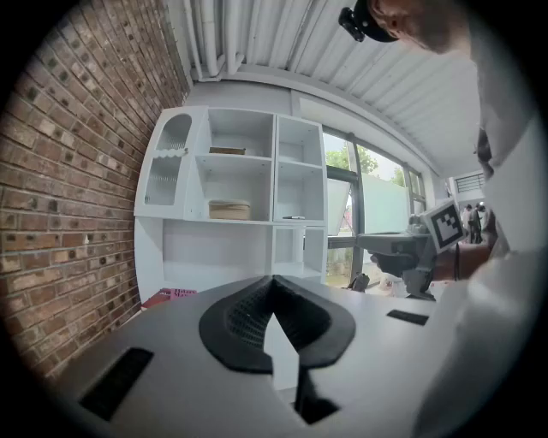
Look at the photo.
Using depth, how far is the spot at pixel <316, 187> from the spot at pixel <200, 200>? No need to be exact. 686 millimetres.
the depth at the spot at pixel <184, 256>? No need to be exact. 785 millimetres.
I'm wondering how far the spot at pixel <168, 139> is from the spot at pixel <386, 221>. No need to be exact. 2669 millimetres.
